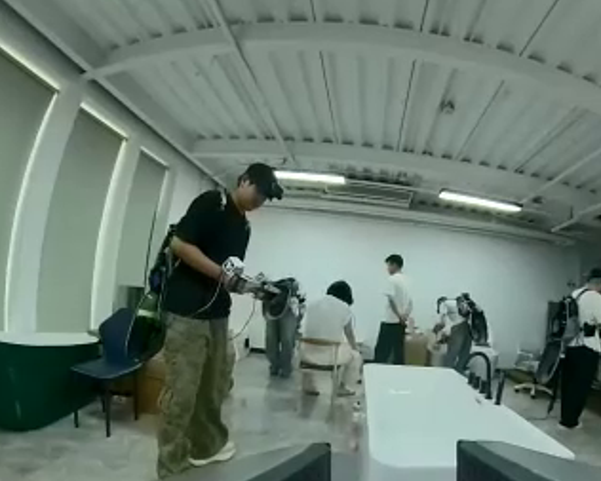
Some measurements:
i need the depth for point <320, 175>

approx. 3.909 metres

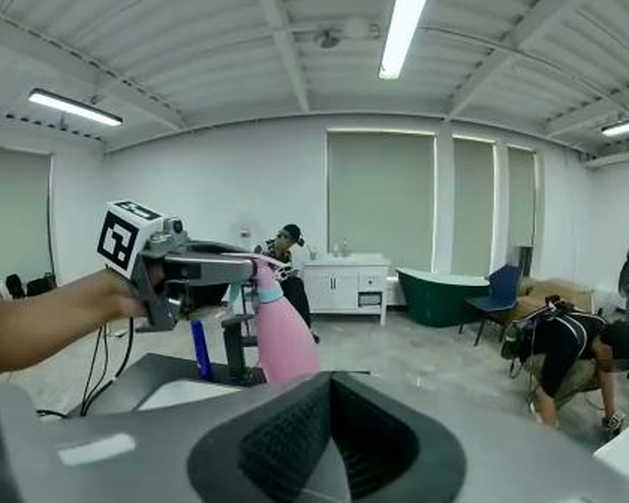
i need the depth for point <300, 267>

approx. 2.810 metres

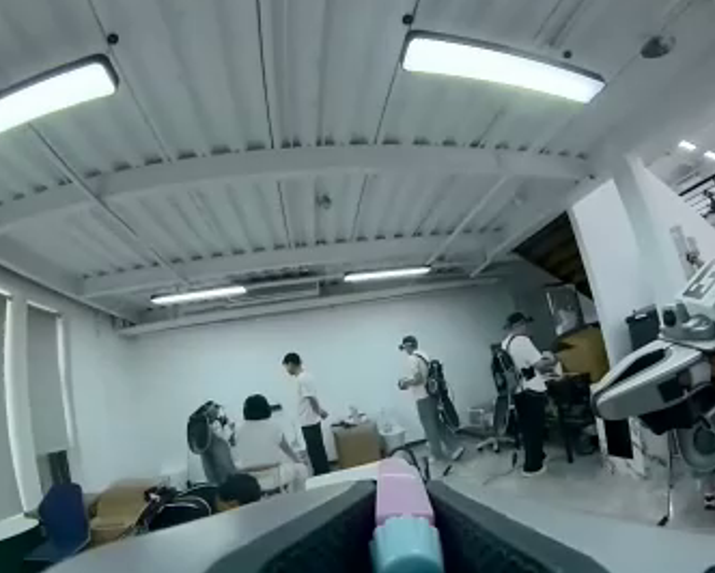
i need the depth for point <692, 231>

approx. 3.387 metres

